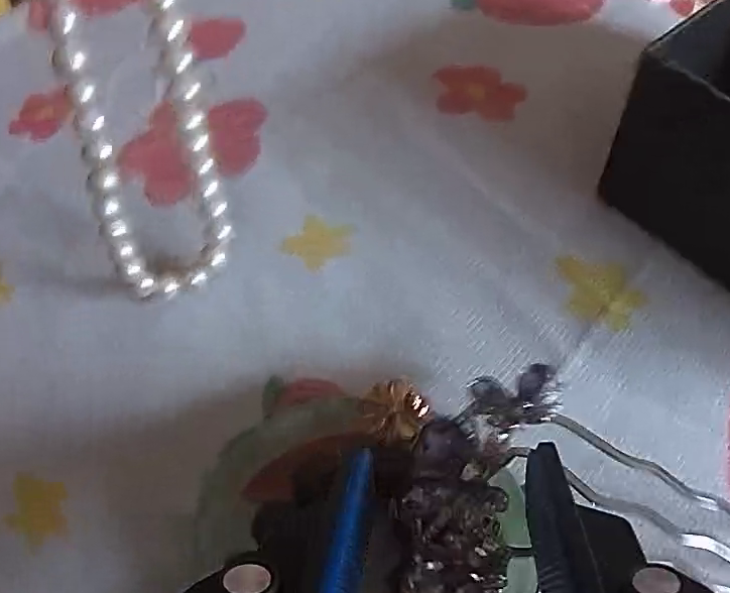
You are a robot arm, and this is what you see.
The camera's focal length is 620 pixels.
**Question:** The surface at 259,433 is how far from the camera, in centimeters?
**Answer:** 14.2

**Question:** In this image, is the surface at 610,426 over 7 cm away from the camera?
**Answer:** Yes.

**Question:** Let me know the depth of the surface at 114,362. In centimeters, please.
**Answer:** 15.8

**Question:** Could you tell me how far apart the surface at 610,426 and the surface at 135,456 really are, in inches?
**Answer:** 4.7

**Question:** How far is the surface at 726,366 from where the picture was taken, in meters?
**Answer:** 0.151

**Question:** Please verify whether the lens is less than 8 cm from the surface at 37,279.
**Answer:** No.

